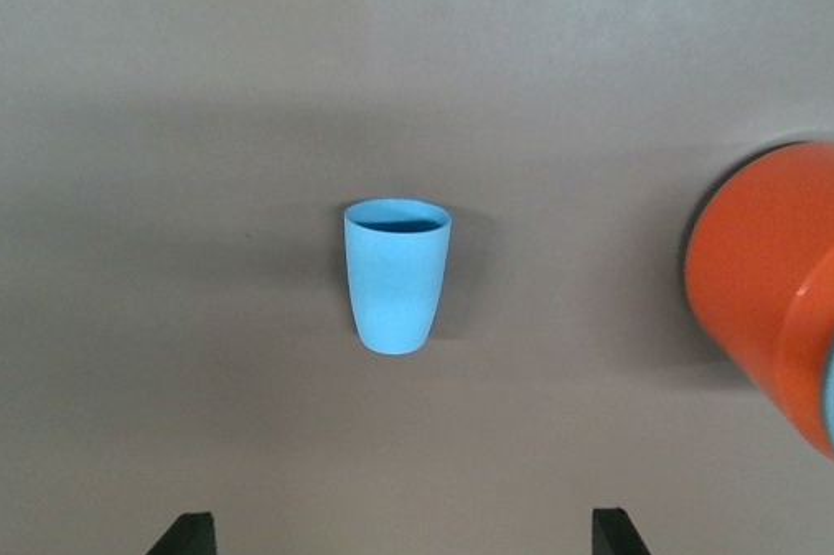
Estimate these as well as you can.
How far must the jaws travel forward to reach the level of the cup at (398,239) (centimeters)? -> around 29.2 cm
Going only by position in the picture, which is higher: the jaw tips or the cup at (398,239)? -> the cup at (398,239)
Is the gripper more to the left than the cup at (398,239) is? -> no
